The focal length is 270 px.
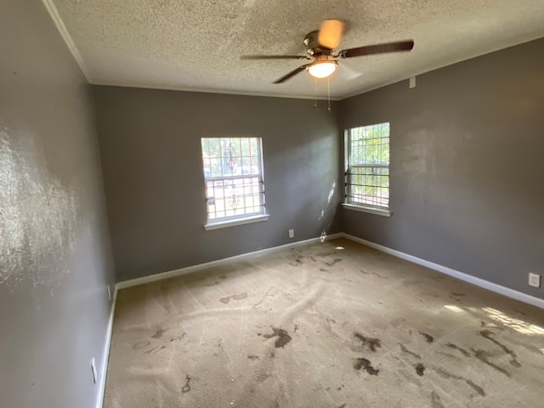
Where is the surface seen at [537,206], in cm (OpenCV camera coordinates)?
(242, 2, 243)

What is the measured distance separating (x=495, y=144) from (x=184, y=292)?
11.9 ft

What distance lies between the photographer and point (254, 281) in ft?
11.0

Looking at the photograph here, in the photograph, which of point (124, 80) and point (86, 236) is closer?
point (86, 236)

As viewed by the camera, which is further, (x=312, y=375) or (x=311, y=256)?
(x=311, y=256)

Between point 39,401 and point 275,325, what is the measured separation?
181 centimetres

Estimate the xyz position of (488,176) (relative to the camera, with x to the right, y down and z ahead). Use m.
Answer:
(2.22, -0.29, 2.73)

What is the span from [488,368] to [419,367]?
46 cm

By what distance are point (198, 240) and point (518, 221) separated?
3.59 m

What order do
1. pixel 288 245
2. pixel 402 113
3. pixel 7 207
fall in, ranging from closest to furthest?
pixel 7 207 → pixel 402 113 → pixel 288 245

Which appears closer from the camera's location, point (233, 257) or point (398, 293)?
point (398, 293)

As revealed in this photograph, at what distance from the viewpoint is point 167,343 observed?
7.70 ft

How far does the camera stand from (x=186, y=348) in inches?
89.5

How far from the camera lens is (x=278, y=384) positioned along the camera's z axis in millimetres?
1877

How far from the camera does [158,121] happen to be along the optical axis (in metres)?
3.33

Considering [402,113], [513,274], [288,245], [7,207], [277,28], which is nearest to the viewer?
[7,207]

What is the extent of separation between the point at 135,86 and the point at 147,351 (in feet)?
9.11

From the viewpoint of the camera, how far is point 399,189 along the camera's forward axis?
3729 mm

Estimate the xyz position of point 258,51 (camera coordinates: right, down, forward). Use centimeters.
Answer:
(-12, -134, 232)

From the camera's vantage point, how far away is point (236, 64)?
8.59 ft

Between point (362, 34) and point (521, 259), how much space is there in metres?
2.58

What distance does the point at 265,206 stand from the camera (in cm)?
418

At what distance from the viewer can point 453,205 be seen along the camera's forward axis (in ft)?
10.2
